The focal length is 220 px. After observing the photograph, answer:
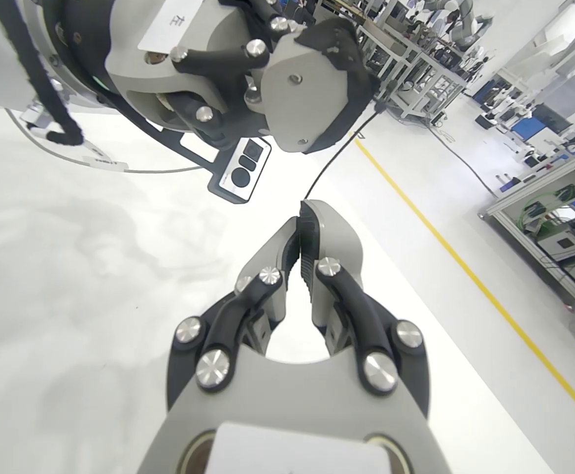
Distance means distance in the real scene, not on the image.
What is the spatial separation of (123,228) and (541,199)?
3.387m

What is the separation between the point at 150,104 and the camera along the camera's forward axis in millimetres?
112

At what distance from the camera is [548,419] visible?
130.0 centimetres

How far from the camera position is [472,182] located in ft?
9.948

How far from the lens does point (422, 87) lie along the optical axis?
3.015 metres

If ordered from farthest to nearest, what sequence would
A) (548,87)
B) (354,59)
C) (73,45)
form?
(548,87), (73,45), (354,59)

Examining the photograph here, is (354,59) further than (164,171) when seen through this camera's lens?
No

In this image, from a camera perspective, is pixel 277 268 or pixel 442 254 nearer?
pixel 277 268

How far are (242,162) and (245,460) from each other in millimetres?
190

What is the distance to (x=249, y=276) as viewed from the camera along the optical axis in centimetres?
9.2

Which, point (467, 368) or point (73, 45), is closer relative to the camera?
point (73, 45)

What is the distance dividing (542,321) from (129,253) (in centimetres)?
290.4

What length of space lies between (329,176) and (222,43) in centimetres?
171.7

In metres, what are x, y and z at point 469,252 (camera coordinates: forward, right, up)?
(1.944, 1.669, -0.133)

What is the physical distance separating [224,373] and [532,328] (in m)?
2.635

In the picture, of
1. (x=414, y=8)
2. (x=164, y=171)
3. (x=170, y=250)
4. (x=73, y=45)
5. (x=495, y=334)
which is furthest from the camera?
(x=414, y=8)

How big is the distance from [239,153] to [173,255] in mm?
159

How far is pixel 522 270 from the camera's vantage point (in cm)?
216.7

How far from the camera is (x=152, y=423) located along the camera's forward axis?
0.210 metres

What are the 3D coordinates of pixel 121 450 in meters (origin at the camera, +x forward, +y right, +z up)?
(0.196, -0.128, -0.164)

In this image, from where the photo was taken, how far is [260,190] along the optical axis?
39.5 cm

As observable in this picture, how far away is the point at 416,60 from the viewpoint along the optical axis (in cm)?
281.7

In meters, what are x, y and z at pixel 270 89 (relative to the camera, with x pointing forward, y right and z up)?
(0.083, -0.007, 0.060)
